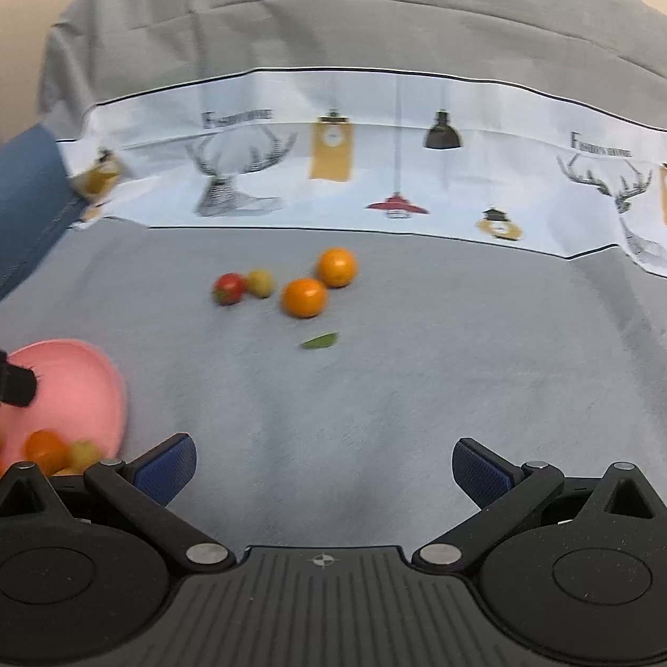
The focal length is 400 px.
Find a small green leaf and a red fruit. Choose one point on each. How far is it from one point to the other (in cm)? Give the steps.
Small green leaf: pixel (329, 338), depth ≈ 34.4 cm
Red fruit: pixel (229, 288), depth ≈ 37.3 cm
Difference in the image plane ≈ 10.8 cm
Depth difference = 37.3 − 34.4 = 2.9 cm
Straight-line distance = √(difference in the image plane² + depth difference²) = √(10.8² + 2.9²) = 11.2 cm
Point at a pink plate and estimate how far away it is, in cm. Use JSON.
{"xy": [79, 401], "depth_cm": 28.5}
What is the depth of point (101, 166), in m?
0.503
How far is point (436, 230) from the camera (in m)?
0.459
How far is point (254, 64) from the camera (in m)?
0.478
